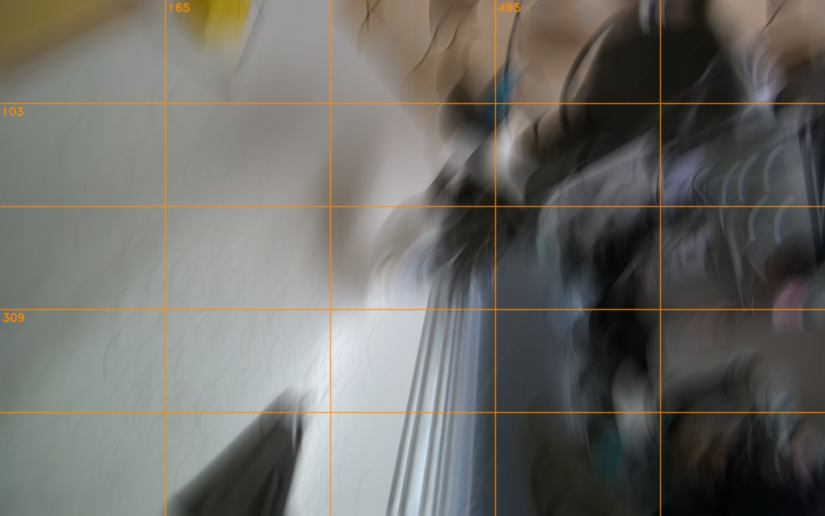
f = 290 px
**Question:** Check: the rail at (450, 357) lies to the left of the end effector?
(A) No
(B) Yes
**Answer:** (A) No

